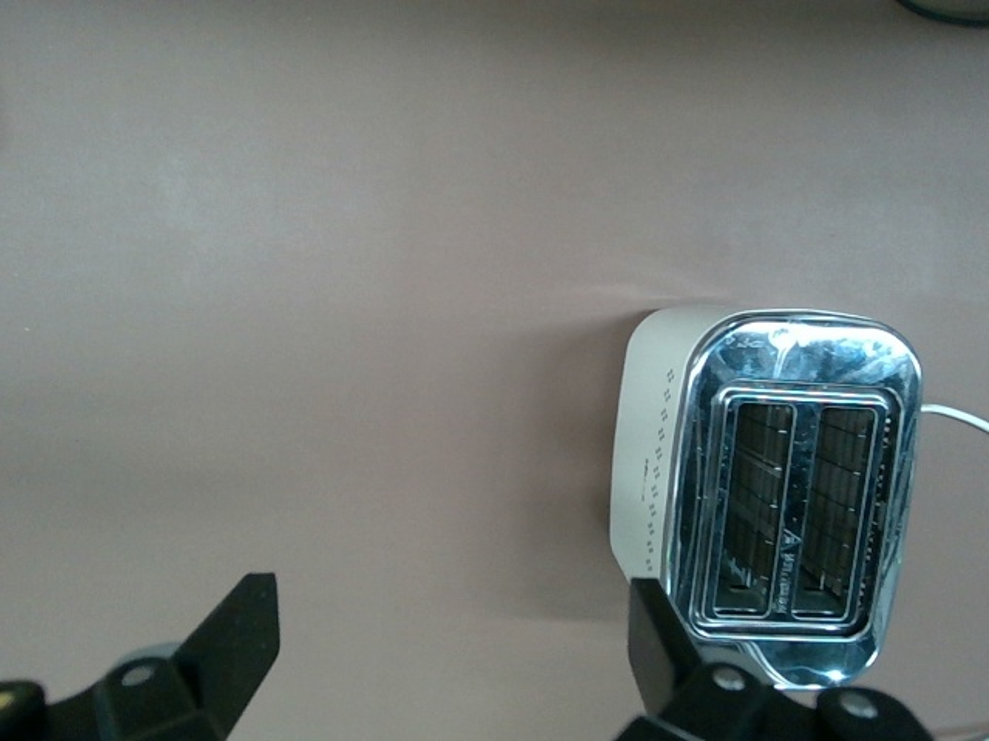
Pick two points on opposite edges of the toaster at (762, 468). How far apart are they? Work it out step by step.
Physical size ≈ 21.9 cm
Edges: (741, 652), (780, 311)
Size in pixels = √((780 − 741)² + (652 − 311)²) = 343 px
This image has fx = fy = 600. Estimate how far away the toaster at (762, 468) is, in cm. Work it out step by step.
Distance from the camera = focal length × physical size / size in pixels = 600 × 21.9 / 343 = 38.3 cm
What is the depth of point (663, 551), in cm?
38.6
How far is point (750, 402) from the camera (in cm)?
36.1
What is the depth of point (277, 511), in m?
0.546
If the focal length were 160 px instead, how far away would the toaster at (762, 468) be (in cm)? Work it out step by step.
Distance from the camera = focal length × physical size / size in pixels = 160 × 21.9 / 343 = 10.2 cm
